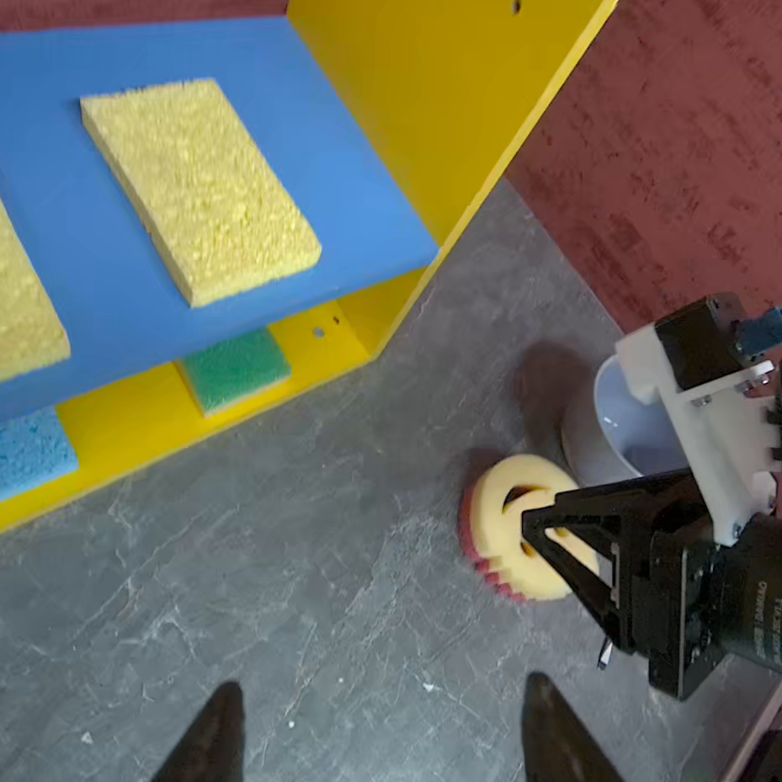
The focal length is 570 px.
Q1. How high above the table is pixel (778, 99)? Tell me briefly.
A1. Its height is 21.0 cm.

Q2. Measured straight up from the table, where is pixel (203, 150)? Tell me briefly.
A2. Its height is 15.9 cm.

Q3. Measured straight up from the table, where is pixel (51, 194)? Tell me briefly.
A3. It's 14.4 cm up.

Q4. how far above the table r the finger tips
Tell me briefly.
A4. The tips are 29.3 cm up.

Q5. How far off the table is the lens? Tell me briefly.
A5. The camera is at 39.4 cm.

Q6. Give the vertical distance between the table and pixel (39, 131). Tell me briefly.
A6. Its height is 14.4 cm.

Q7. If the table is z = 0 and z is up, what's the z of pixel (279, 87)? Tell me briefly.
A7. It's 14.4 cm up.

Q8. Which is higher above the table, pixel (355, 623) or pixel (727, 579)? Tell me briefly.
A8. Pixel (727, 579) is higher.

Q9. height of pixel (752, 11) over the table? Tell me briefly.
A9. It's 23.7 cm up.

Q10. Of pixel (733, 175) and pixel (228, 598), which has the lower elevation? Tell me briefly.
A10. Pixel (228, 598) is lower.

